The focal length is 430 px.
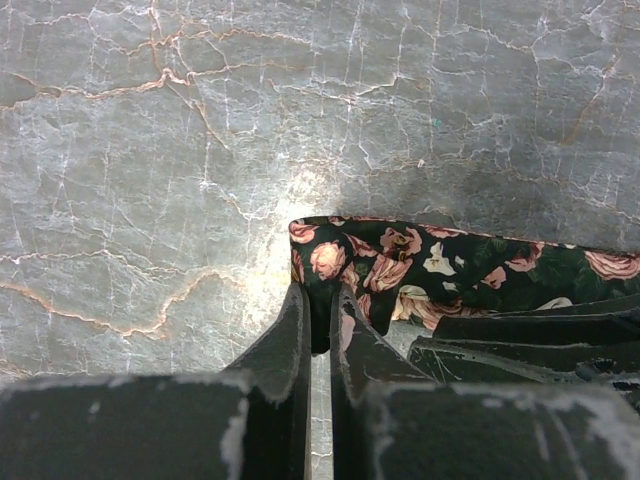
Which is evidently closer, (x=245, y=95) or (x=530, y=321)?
(x=530, y=321)

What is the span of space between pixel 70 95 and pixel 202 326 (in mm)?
128

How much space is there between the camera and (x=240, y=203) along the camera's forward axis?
0.667 ft

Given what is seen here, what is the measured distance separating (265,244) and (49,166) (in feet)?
0.377

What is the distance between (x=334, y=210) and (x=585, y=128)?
0.113m

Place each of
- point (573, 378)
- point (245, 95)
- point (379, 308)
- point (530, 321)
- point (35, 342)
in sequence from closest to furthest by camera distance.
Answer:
point (573, 378) < point (530, 321) < point (379, 308) < point (245, 95) < point (35, 342)

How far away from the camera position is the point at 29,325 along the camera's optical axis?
0.225m

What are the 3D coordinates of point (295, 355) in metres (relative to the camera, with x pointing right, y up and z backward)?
(-0.005, -0.023, -0.087)

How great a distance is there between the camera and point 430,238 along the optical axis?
0.185 m

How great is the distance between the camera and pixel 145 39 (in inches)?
7.92

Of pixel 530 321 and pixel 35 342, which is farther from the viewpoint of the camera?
pixel 35 342

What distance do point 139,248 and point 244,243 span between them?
5.3cm

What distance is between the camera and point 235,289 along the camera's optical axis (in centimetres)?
20.8

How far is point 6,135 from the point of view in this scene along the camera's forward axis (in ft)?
0.708

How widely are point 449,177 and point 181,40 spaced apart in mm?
137

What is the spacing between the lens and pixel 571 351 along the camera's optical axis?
11.8 cm

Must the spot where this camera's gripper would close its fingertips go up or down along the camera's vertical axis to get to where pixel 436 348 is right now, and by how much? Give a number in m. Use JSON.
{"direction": "down", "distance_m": 0.021}

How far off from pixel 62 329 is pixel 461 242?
0.661 ft

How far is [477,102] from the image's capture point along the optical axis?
0.185 metres

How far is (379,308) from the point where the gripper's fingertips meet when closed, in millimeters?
36

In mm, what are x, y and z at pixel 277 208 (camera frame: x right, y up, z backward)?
(-20, 15, -201)

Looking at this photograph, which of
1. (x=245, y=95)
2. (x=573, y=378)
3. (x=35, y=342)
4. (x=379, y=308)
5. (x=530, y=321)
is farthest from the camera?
(x=35, y=342)

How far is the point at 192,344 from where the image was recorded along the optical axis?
214 millimetres

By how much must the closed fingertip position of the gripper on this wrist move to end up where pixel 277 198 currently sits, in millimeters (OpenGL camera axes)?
(-21, 38, -51)

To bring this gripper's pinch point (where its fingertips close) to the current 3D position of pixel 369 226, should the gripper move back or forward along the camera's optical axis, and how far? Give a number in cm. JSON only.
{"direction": "forward", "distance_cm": 2.2}

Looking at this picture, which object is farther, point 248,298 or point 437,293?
point 248,298

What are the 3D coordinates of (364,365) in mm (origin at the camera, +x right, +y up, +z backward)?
(8, -23, -80)
